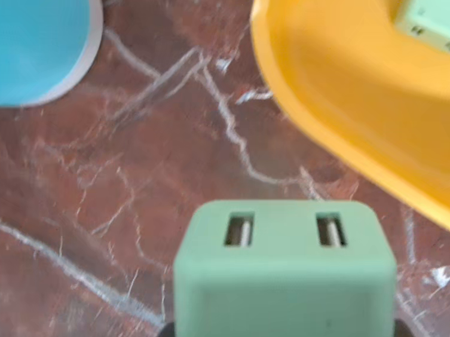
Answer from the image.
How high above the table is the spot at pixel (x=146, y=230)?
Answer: 0 mm
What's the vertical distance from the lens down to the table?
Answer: 212 mm
